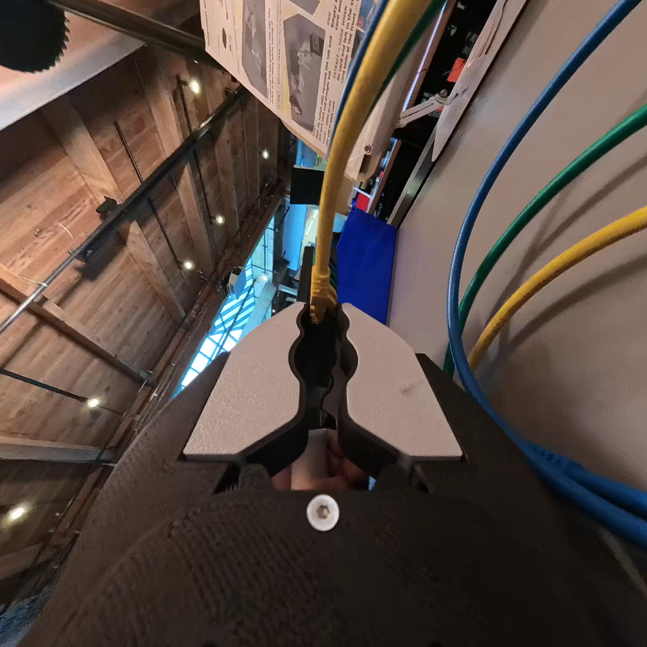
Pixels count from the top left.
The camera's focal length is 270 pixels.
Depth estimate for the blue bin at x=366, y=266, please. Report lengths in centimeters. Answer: around 44.8cm
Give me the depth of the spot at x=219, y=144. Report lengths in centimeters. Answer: around 470.3cm
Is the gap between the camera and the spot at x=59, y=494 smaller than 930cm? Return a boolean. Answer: true
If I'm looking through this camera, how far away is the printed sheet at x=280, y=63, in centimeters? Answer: around 42.0cm
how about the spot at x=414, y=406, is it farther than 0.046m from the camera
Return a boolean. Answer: true
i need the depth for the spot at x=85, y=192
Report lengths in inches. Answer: around 109.6in
